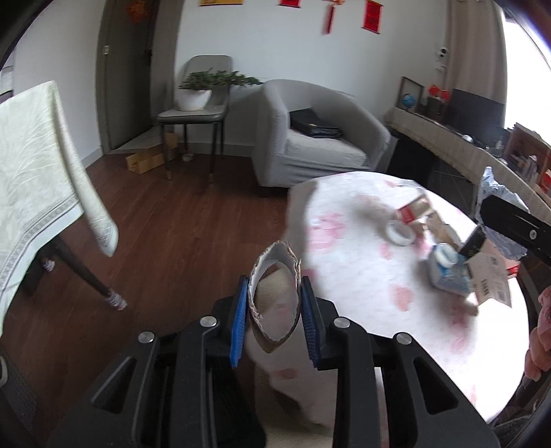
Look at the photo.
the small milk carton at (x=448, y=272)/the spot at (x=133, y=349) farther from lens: The small milk carton at (x=448, y=272).
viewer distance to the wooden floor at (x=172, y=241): 87cm.
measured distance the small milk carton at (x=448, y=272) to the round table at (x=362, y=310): 13cm.
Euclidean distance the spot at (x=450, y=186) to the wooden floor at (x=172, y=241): 189cm.
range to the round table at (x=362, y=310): 16cm.
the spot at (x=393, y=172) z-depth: 144cm.
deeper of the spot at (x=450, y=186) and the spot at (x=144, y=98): The spot at (x=144, y=98).
